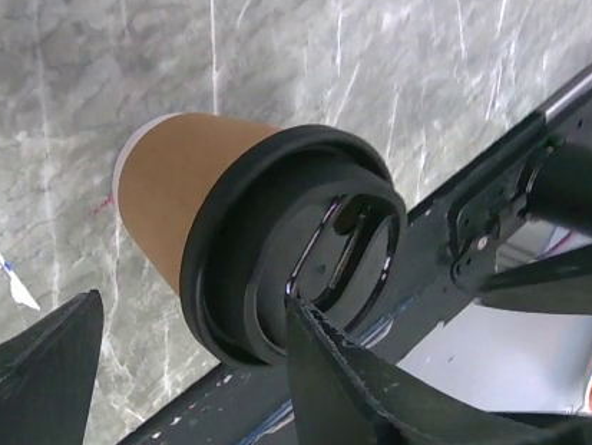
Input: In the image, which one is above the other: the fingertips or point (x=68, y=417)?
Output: the fingertips
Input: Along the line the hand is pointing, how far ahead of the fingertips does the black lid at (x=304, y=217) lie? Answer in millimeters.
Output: 33
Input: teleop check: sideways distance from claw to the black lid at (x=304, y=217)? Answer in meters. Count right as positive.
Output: 0.033
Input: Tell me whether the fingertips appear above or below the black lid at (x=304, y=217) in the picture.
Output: below
